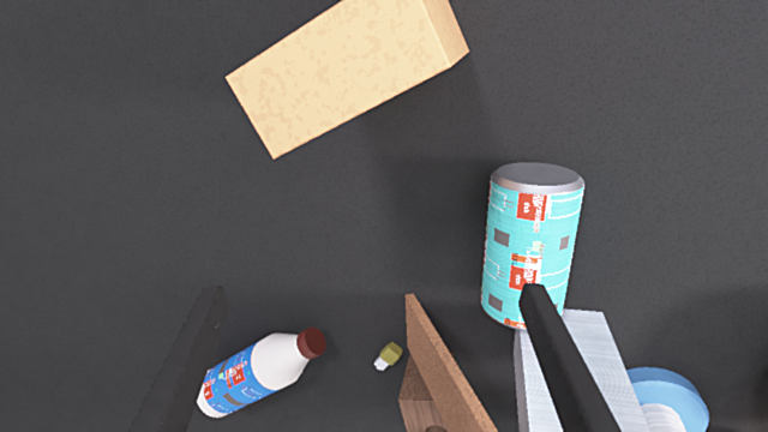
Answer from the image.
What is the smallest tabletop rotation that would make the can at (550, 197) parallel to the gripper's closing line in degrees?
88
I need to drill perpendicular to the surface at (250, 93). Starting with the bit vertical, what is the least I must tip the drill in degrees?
0
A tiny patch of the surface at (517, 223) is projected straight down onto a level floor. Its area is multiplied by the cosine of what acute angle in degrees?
23
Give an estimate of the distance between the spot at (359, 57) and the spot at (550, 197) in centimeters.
17.2
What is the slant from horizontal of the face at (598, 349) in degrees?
90
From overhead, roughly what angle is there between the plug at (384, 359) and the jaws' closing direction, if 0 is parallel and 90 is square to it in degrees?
55
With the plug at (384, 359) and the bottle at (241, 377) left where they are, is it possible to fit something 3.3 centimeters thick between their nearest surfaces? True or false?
true
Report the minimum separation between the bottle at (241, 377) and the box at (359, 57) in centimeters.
23.3
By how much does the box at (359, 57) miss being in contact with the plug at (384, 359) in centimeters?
24.8
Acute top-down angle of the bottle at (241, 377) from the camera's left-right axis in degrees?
38
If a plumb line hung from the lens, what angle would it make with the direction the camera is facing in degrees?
27
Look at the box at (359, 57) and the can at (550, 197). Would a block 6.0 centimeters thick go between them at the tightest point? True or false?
true
